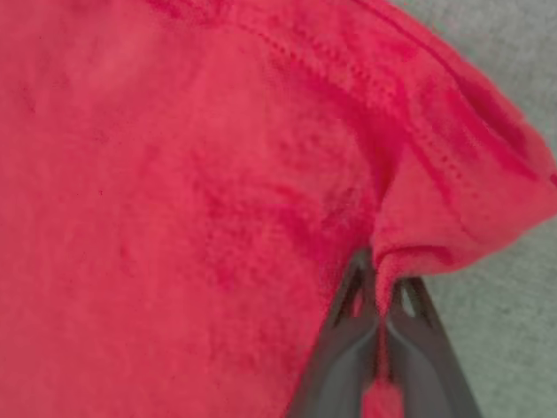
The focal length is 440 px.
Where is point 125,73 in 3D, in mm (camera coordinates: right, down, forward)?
(-34, -31, 110)

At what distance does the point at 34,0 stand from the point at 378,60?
81 mm

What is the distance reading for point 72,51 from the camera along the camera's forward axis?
11.3 cm

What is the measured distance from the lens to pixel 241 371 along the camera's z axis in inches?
4.32

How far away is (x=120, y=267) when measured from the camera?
114 mm

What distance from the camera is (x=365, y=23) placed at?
3.80 inches

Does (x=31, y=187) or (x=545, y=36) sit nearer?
(x=545, y=36)

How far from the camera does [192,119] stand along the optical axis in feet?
0.354

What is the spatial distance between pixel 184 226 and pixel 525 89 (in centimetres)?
8.7

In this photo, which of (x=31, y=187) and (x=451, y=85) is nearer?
(x=451, y=85)

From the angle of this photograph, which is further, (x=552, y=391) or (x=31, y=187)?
(x=31, y=187)

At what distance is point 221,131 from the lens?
4.19 inches

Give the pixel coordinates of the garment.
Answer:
(447, 186)

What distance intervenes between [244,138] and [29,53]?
54 millimetres

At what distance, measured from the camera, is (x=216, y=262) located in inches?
4.30

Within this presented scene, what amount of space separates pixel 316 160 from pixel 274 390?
0.058 metres

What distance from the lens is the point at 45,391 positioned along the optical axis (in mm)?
121

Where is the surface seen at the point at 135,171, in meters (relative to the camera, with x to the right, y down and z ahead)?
(-0.033, -0.009, 0.112)
